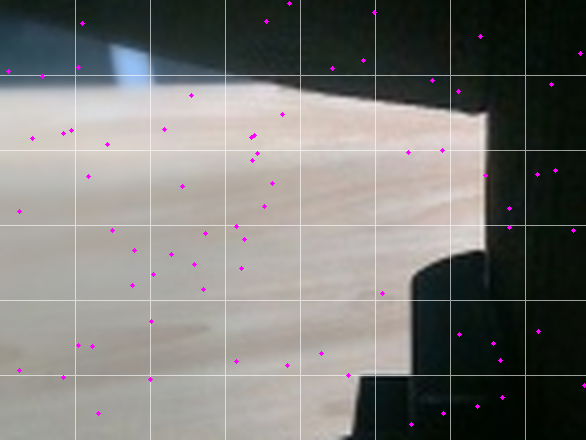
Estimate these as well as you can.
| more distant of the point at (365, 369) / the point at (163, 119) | the point at (163, 119) |
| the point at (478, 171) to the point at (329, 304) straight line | 14 cm |
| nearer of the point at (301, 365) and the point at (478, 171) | the point at (301, 365) |
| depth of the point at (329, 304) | 38 cm |
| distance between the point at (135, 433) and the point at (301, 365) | 7 cm |
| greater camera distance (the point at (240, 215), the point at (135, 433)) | the point at (240, 215) |
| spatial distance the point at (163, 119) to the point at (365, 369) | 20 cm |
